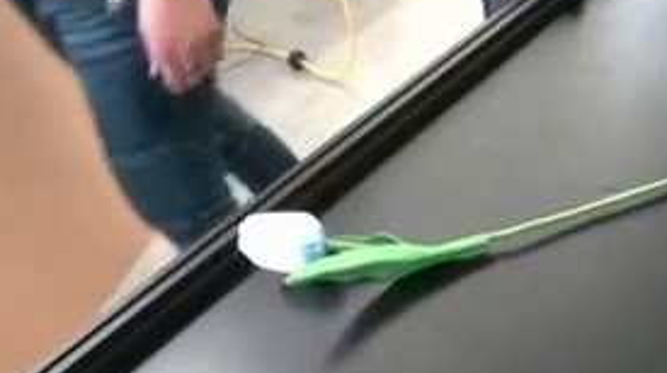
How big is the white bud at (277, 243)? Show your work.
True span ≈ 4.9 cm
Endpoints: (238, 243), (326, 243)
Span in the image = 326 - 238 = 88 px
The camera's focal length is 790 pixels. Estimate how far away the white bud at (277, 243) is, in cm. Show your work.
Depth = focal length × true span / span in the image = 790 × 4.9 / 88 = 44.0 cm
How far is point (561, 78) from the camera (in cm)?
54.6
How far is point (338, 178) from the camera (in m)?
0.52
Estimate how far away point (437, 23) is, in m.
2.79
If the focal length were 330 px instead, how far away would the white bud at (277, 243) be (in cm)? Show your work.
Depth = focal length × true span / span in the image = 330 × 4.9 / 88 = 18.4 cm
